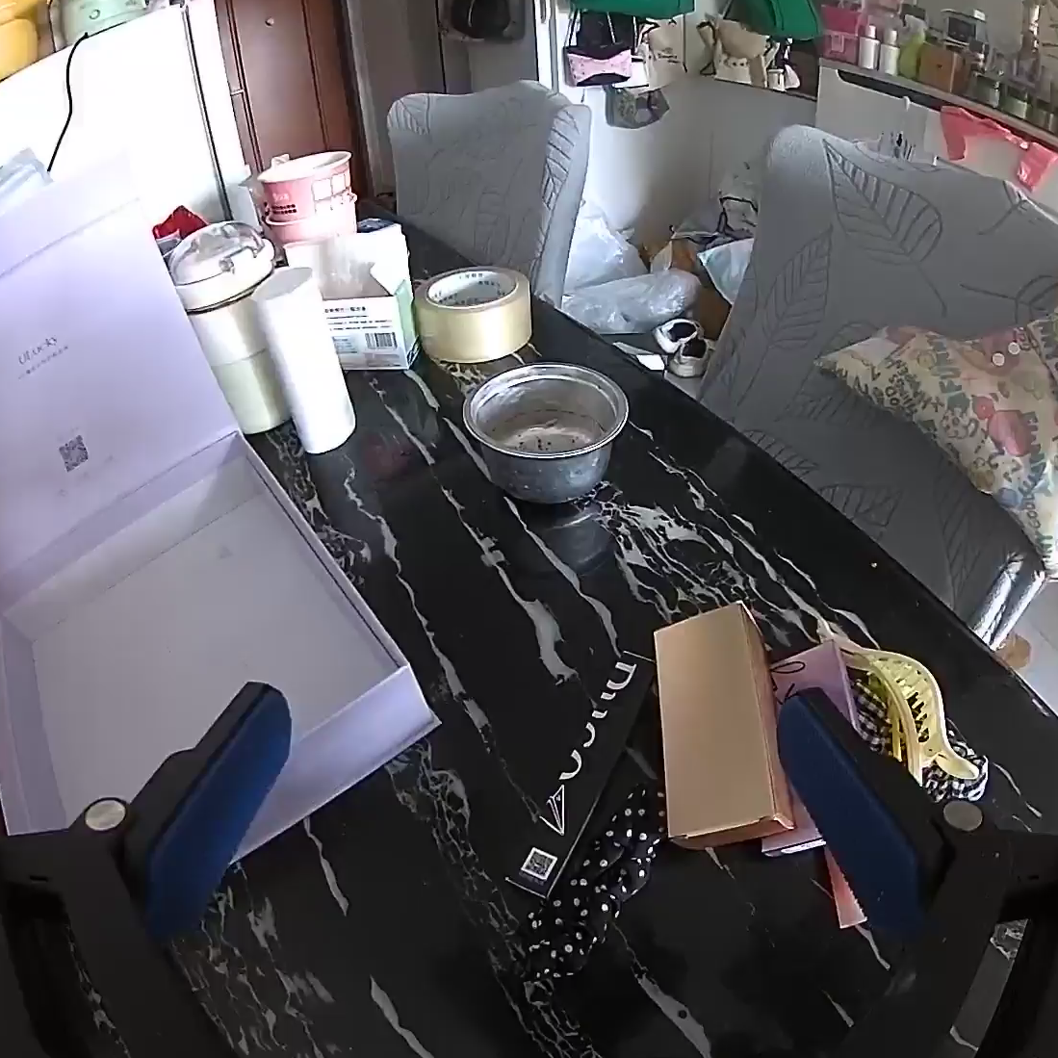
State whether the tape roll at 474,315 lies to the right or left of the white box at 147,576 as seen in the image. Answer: right
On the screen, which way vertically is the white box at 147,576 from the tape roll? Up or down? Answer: down
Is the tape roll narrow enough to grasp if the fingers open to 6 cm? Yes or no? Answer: no
